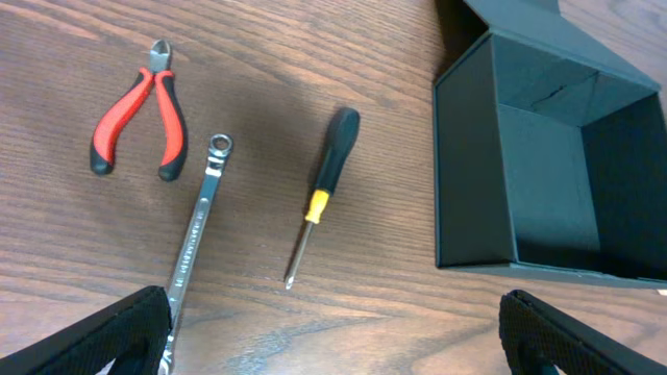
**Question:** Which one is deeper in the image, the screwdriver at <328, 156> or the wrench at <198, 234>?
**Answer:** The screwdriver

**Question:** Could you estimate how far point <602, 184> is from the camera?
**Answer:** 35 cm

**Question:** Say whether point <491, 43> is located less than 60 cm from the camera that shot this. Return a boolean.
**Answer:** True

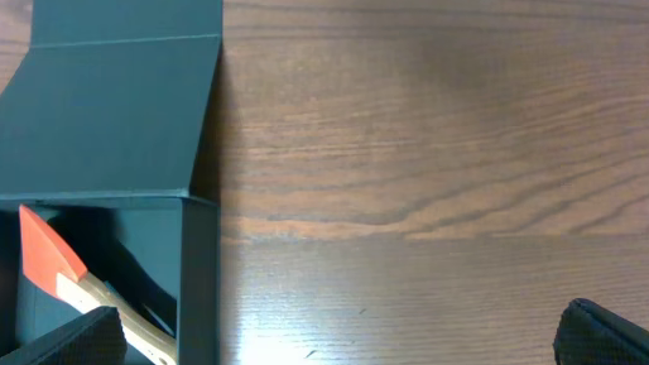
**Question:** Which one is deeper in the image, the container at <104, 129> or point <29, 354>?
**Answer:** The container at <104, 129>

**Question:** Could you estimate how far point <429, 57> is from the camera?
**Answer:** 39 cm

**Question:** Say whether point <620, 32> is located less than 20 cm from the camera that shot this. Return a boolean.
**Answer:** False

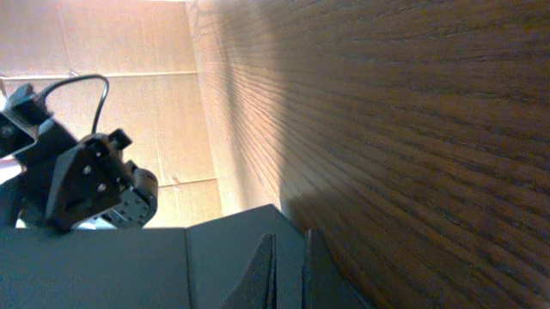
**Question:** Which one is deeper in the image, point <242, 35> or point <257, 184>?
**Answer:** Point <257, 184>

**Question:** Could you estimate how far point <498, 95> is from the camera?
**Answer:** 7 cm

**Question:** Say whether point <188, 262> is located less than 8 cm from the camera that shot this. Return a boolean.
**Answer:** False

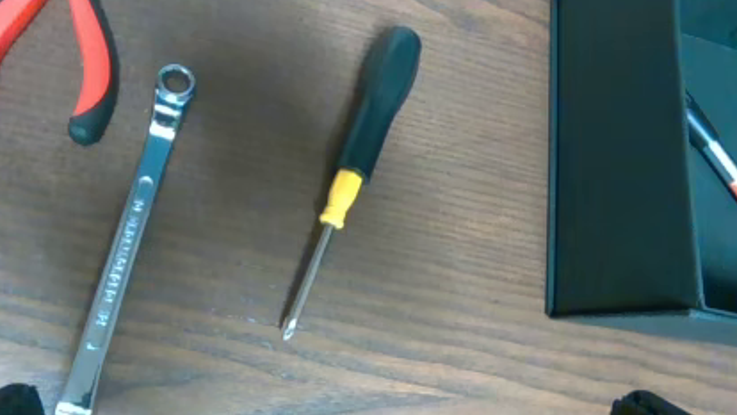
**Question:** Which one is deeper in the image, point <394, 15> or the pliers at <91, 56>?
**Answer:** Point <394, 15>

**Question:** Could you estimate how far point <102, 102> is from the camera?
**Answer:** 22 cm

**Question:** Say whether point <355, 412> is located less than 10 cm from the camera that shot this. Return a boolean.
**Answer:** False

